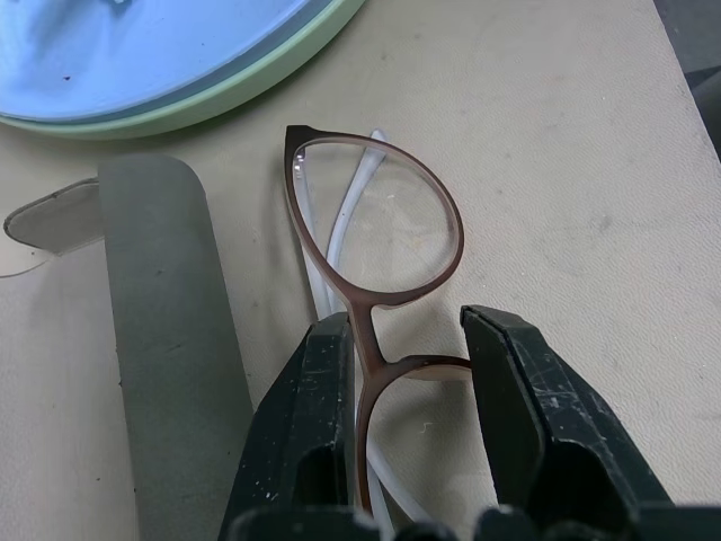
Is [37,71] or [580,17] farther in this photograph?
[37,71]

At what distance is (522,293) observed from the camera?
0.111 metres

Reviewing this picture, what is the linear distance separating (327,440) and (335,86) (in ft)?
0.382

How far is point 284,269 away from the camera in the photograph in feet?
0.429

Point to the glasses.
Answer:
(379, 244)

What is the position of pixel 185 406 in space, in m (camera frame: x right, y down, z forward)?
(-0.038, 0.029, 0.095)

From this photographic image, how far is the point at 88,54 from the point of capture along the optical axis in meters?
0.172

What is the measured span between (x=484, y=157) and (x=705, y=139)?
0.055m

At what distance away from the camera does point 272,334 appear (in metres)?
0.125

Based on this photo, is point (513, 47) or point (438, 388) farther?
point (513, 47)

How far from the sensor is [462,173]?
0.421 ft

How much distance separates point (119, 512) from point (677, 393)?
0.139 metres

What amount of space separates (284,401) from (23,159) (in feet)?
0.530

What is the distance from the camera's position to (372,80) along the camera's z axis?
14.2 centimetres

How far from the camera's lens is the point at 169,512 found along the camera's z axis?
0.086m

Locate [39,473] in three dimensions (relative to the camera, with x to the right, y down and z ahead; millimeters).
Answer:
(-90, 56, 122)

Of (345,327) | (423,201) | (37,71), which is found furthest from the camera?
(37,71)

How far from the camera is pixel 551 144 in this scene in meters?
0.125
